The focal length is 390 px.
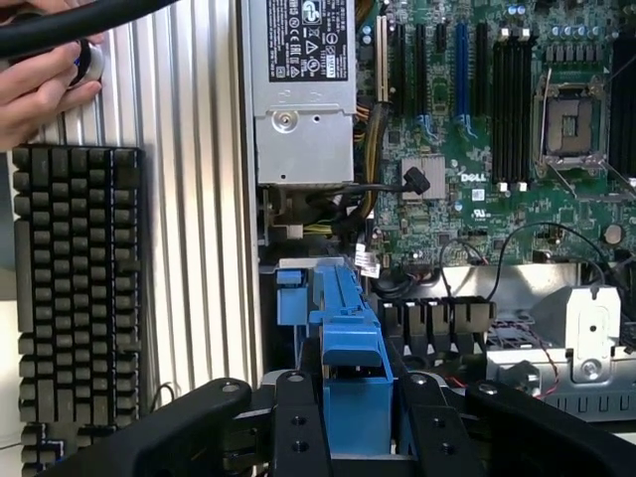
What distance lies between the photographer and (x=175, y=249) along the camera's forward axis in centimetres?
42.6

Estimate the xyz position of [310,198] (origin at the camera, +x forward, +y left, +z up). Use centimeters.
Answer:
(34.5, 0.6, 3.9)

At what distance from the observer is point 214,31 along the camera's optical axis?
0.408 metres

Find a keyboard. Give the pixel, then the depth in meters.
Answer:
(75,299), 0.392 meters

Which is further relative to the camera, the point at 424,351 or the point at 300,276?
the point at 424,351

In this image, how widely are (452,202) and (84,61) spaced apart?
0.400 m

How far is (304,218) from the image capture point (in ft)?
1.304

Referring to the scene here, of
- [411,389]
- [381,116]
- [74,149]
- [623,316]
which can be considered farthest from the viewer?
[623,316]

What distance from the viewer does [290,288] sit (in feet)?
0.896

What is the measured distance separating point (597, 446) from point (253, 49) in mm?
253

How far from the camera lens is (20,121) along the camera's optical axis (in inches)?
14.37

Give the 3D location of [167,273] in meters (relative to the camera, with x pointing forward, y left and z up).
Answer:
(0.429, 0.165, -0.034)

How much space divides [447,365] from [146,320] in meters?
0.313

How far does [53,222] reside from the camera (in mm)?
391

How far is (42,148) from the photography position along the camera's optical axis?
380 millimetres

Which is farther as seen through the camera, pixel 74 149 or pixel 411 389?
pixel 74 149

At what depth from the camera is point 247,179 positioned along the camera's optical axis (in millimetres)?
251

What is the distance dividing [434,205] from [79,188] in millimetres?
358
